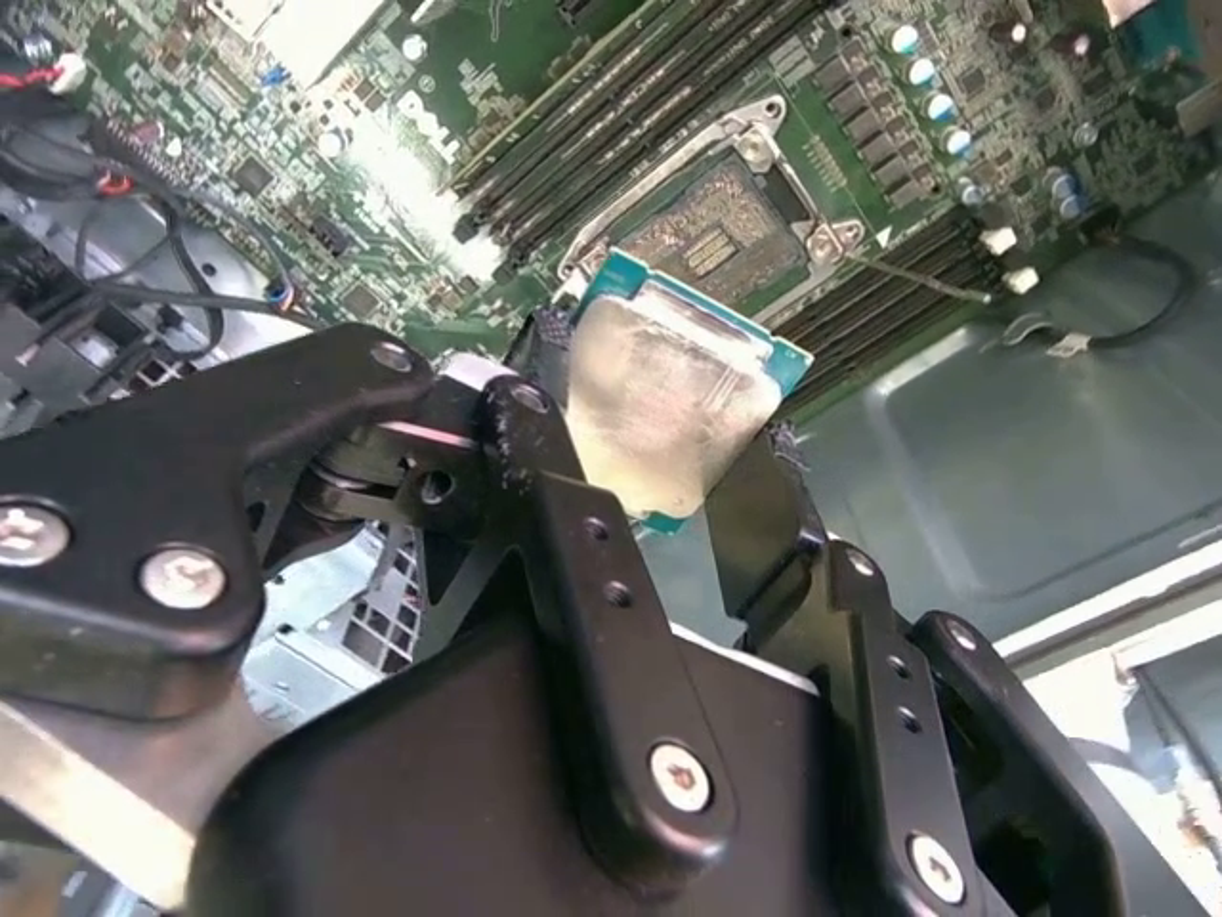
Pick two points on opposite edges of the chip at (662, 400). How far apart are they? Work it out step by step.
Actual span ~ 4.1 cm
Edges: (569, 344), (743, 449)
Span in pixels = sqrt((743 - 569)**2 + (449 - 344)**2) = 203 px
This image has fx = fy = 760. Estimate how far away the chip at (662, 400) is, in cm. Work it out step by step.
Distance = focal length * actual span / span in pixels = 760 * 4.1 / 203 = 15.3 cm
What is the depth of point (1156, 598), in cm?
18.9
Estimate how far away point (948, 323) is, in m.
0.307
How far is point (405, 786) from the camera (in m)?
0.058
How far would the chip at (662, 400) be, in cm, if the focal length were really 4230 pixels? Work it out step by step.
Distance = focal length * actual span / span in pixels = 4230 * 4.1 / 203 = 85.4 cm
